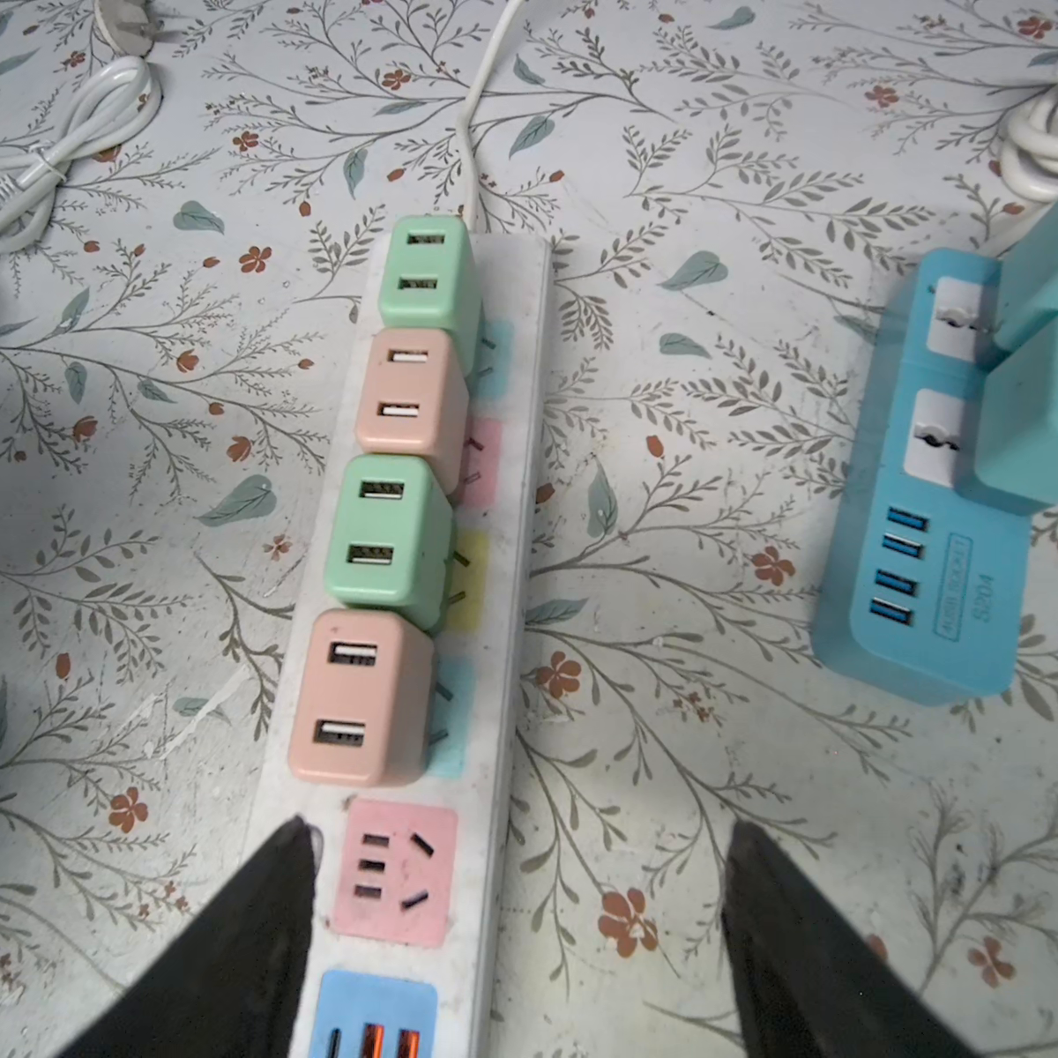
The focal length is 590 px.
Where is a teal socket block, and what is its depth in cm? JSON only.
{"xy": [394, 523], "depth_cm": 16.4}
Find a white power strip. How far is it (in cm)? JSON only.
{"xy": [465, 784], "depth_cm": 18.2}
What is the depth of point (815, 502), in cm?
23.4
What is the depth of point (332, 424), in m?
0.264
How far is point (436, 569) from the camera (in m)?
0.178
